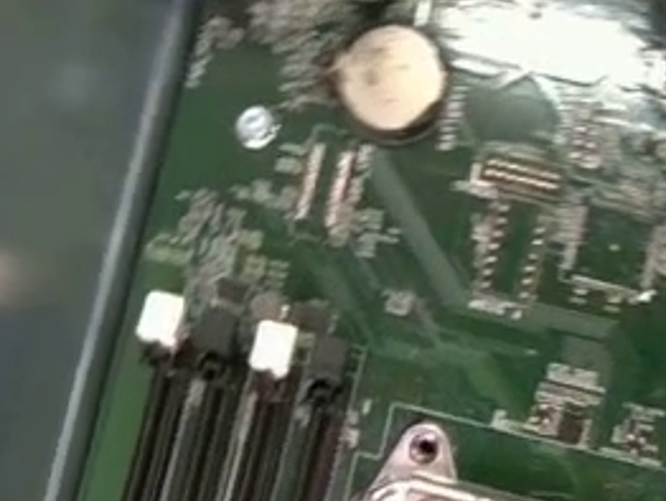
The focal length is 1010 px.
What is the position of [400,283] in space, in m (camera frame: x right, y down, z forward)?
(0.013, 0.006, 0.193)

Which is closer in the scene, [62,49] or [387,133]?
[62,49]

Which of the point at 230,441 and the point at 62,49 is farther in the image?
the point at 230,441

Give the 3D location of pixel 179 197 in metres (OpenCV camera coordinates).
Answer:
(-0.029, -0.010, 0.201)

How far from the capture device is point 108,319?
0.196m

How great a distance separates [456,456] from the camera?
0.188 m

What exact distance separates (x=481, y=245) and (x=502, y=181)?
0.013 meters

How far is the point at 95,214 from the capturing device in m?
0.185

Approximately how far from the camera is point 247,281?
0.198 m

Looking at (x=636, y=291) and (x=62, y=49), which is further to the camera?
(x=636, y=291)

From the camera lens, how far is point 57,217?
171 millimetres

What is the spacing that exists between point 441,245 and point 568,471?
1.94 inches

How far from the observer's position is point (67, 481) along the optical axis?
19.3cm

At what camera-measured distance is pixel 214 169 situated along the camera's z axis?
201 millimetres

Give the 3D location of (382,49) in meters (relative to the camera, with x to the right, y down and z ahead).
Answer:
(0.010, -0.037, 0.193)

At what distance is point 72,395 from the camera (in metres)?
0.192

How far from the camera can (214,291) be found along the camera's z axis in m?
0.198

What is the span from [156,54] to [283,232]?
0.040 metres

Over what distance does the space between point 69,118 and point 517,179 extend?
0.080m

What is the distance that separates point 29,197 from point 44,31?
0.025 metres

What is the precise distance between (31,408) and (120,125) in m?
0.052
